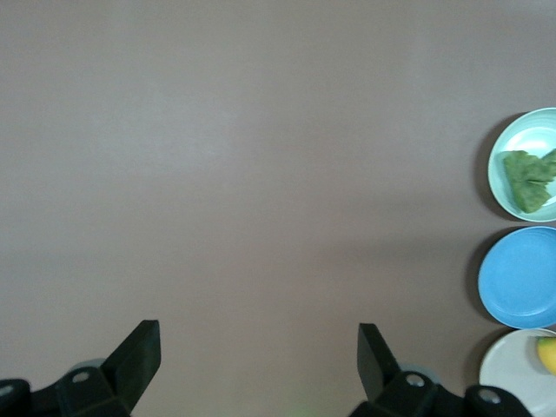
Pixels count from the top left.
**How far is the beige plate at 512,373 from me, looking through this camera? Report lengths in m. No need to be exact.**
0.66 m

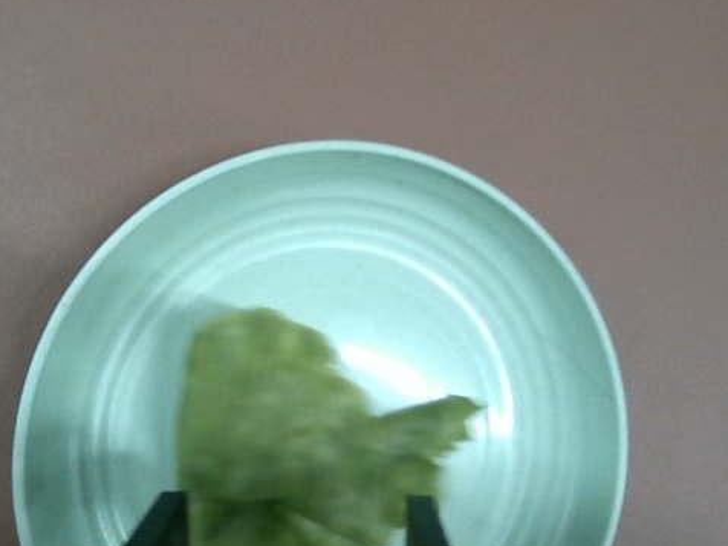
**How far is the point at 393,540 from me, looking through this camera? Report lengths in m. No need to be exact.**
0.20 m

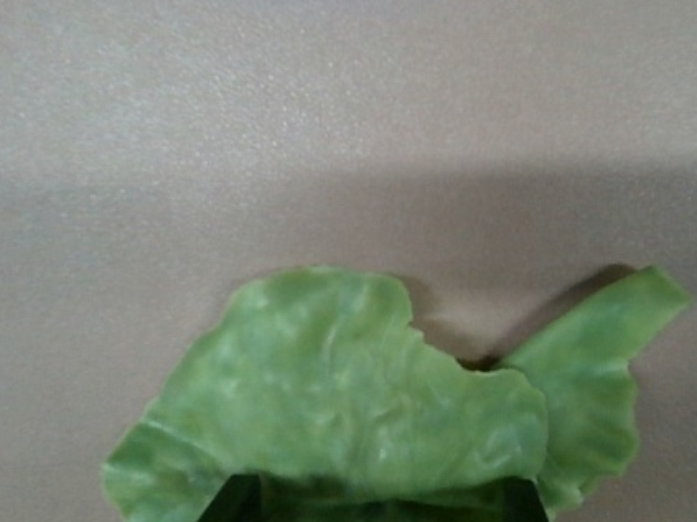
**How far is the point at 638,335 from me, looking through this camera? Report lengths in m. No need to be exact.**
0.13 m

